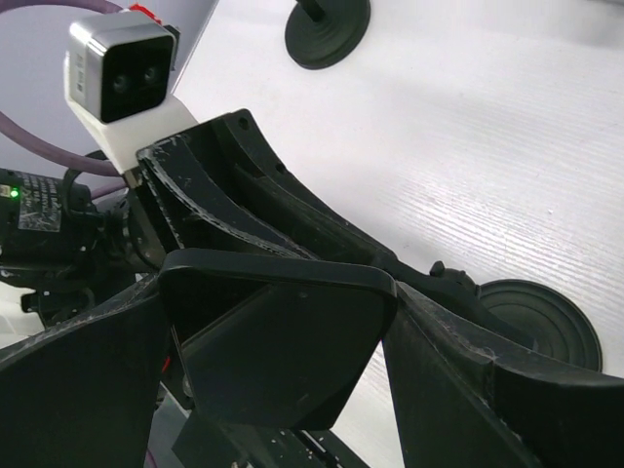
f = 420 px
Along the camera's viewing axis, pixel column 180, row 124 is 223 millimeters out.
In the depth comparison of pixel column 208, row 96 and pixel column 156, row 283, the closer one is pixel column 156, row 283.
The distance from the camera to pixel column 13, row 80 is 537 millimeters.
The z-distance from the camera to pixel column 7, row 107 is 545 millimeters.
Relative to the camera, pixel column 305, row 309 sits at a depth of 125 millimeters.
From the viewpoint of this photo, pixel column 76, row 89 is 189 millimeters away.
